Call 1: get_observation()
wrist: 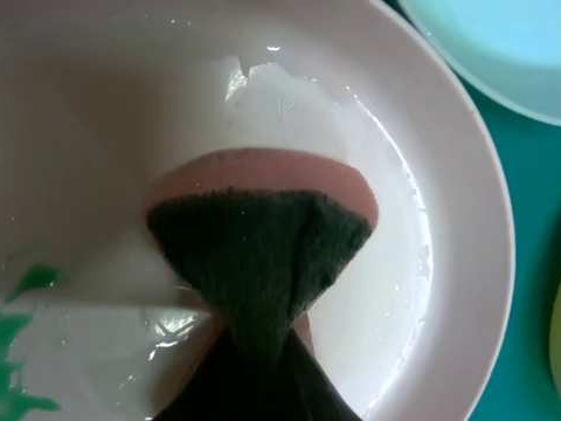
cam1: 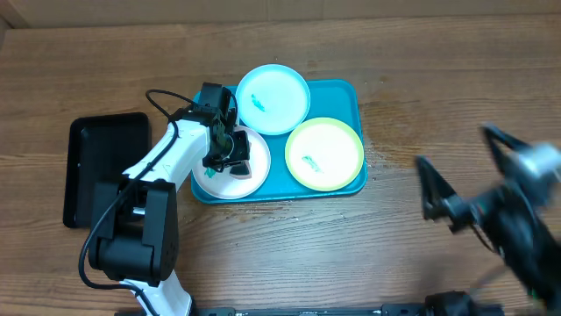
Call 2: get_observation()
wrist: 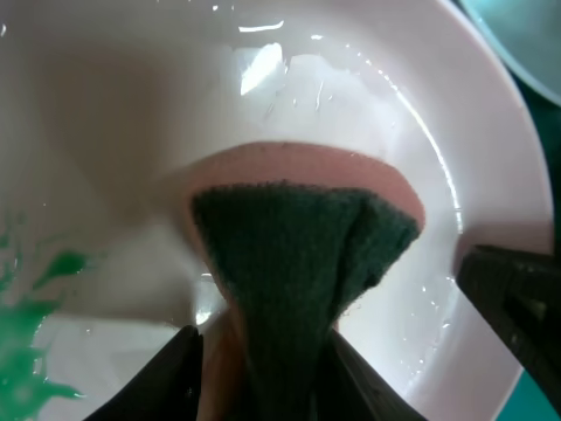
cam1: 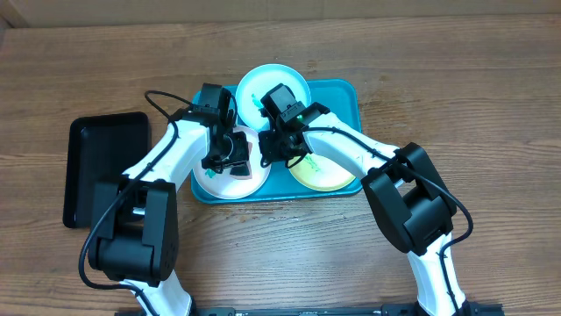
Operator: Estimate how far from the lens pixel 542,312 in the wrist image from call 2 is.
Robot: 10.4 centimetres
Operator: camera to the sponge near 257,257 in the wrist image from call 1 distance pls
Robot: 7.8 centimetres
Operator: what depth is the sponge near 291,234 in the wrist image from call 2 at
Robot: 7.9 centimetres
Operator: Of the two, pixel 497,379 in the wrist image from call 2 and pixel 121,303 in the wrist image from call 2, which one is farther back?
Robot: pixel 497,379 in the wrist image from call 2
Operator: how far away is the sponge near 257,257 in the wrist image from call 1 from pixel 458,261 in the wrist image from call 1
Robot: 6.7 centimetres
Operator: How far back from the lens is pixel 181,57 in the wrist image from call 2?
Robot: 8.0 centimetres
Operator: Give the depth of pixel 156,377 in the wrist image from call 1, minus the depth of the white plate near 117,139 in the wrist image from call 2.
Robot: 2.3 centimetres
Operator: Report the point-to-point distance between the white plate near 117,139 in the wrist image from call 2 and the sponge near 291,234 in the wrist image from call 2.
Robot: 4.4 centimetres
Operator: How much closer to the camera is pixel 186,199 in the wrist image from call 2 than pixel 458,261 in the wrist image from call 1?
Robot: 2.4 centimetres
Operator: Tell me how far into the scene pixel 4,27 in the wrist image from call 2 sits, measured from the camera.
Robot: 7.0 centimetres
